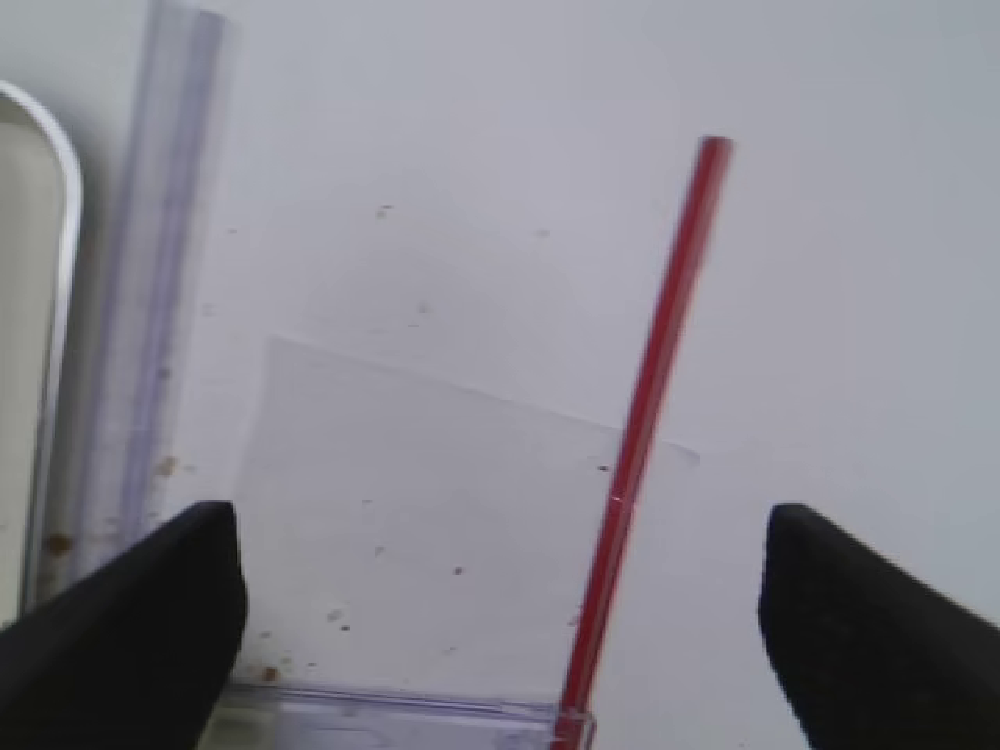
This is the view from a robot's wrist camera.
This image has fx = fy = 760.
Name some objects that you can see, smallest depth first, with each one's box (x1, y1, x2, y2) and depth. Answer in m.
- white tray: [0, 81, 83, 622], 0.231 m
- red stick: [552, 138, 733, 750], 0.260 m

